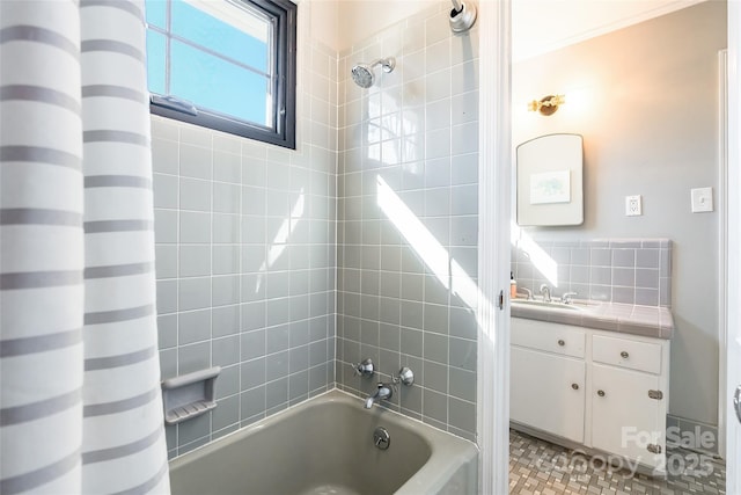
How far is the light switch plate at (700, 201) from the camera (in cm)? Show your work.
Opposite edges: (702, 187), (702, 212)
Actual span ≈ 14.1 cm
Span in the image = 212 - 187 = 25 px
Focal length ≈ 340 px
Distance from the camera = focal length * actual span / span in the image = 340 * 14.1 / 25 = 191.8 cm
